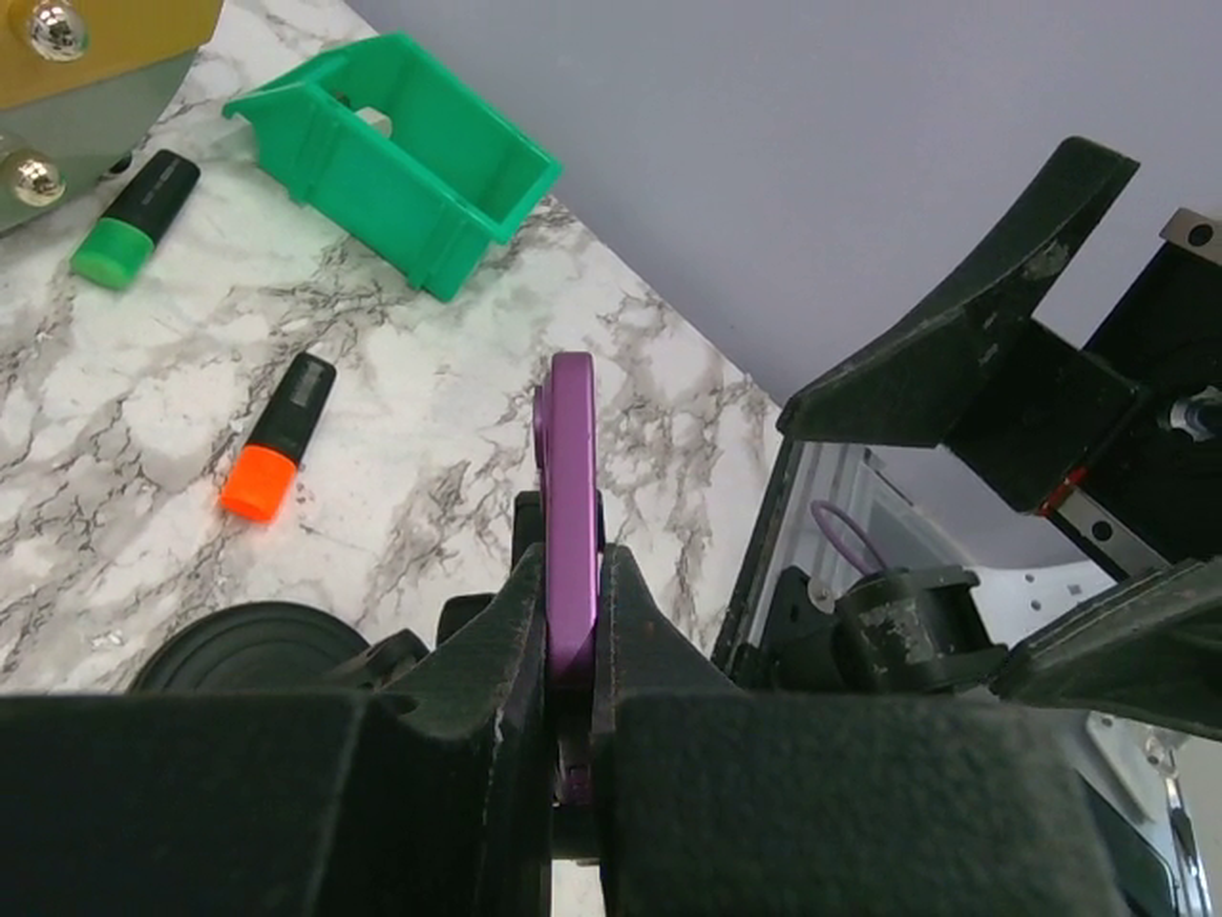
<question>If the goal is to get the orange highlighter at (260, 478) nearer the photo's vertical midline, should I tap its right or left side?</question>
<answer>left</answer>
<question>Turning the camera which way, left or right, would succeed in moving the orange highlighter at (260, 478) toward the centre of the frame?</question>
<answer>left</answer>
